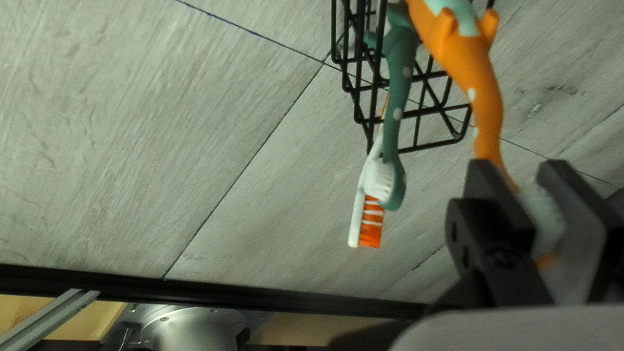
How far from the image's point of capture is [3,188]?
1.255 ft

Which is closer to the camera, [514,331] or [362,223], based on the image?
[514,331]

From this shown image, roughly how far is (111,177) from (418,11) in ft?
0.962

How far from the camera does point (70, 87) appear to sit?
1.081 ft

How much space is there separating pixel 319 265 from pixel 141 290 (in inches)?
7.75

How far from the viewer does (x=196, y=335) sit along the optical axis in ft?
1.874

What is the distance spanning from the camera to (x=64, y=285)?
47.3 cm

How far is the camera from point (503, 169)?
0.155m

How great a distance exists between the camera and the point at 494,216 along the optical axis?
0.423 ft

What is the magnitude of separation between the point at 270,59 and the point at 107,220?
21.0 centimetres

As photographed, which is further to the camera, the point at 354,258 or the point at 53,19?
the point at 354,258

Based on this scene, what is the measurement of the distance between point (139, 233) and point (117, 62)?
0.190m

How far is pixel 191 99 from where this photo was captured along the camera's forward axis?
14.17 inches

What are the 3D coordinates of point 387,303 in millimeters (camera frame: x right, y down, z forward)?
(108, 183, 714)

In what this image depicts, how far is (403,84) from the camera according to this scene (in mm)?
229

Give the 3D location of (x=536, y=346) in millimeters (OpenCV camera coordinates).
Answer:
(34, 26, 76)

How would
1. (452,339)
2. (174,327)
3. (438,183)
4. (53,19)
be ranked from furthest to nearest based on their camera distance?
1. (174,327)
2. (438,183)
3. (53,19)
4. (452,339)
